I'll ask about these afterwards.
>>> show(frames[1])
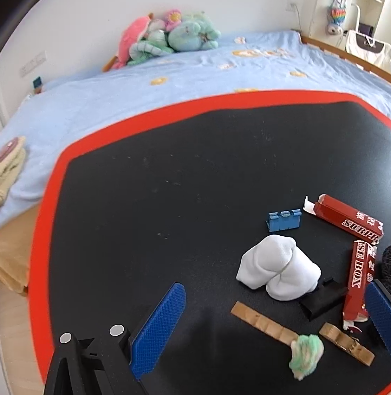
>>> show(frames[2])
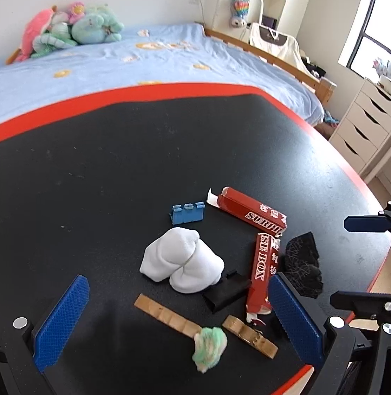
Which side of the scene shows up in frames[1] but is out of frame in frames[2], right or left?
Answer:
Left
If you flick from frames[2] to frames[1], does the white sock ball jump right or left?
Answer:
Right
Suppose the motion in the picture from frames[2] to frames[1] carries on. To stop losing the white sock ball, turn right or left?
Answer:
Right
